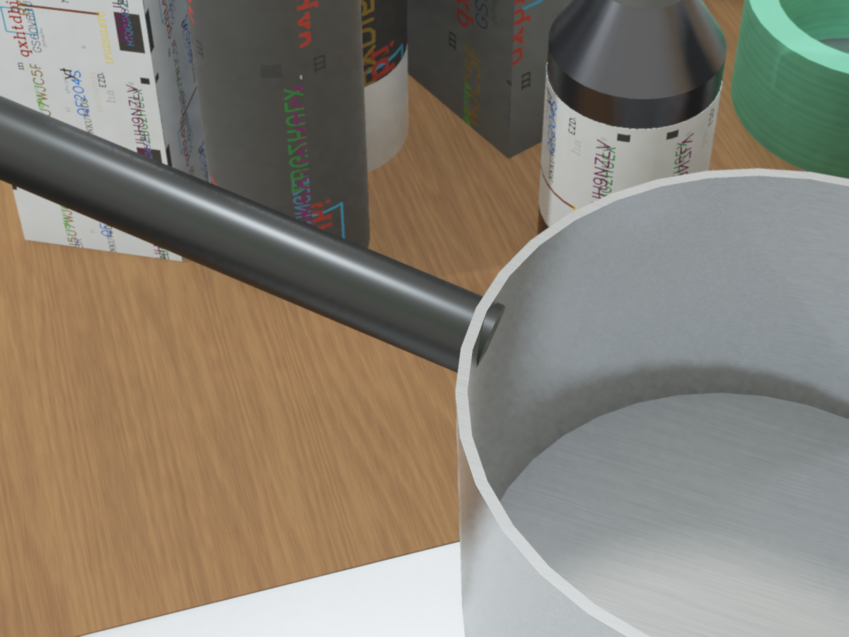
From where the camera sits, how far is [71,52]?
537 millimetres

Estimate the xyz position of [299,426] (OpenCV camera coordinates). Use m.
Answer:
(-0.040, 0.034, 0.547)

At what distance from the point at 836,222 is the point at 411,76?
0.222 m

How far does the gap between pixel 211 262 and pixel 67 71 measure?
117 mm

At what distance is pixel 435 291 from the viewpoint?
1.485ft

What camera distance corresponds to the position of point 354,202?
1.864ft

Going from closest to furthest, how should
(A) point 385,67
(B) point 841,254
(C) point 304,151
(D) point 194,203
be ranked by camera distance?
(D) point 194,203 < (B) point 841,254 < (C) point 304,151 < (A) point 385,67

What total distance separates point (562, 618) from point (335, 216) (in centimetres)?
20.5

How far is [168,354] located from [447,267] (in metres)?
0.101

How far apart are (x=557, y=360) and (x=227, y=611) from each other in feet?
0.398

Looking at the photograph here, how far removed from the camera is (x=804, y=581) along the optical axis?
0.501 m

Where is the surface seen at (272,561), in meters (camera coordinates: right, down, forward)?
(-0.045, 0.072, 0.511)

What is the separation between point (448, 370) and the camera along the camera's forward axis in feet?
1.847

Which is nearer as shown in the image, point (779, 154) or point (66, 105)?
point (66, 105)

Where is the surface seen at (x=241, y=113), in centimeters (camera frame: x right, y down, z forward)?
(-5.6, -6.3, 52.7)

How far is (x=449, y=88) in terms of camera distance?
0.645 metres

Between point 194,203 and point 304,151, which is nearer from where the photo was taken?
point 194,203

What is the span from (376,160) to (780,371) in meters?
0.173

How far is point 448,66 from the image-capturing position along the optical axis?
63.8cm

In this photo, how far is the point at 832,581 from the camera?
50.1cm

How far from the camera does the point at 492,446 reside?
495 millimetres

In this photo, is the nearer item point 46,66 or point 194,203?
point 194,203

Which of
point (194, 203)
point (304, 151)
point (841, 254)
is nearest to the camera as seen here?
point (194, 203)
